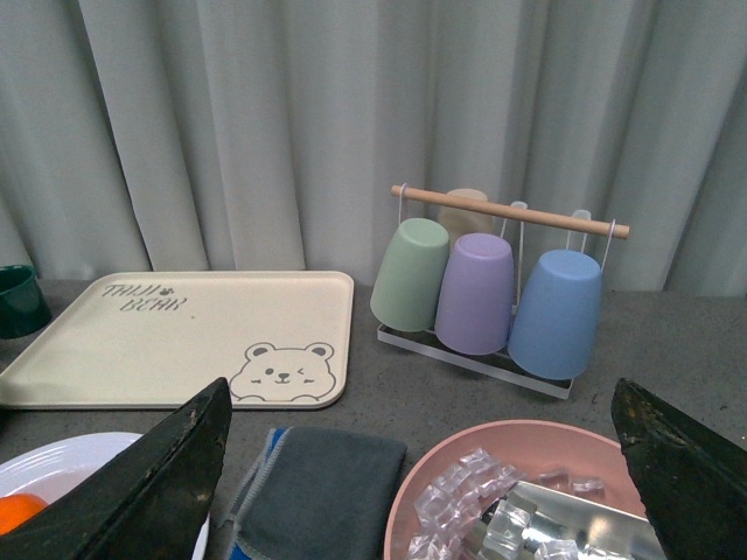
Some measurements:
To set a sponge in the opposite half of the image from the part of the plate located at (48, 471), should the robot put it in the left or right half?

right

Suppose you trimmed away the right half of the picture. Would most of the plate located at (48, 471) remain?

yes

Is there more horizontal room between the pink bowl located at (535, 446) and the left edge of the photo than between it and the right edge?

yes

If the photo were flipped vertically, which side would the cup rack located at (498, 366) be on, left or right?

right

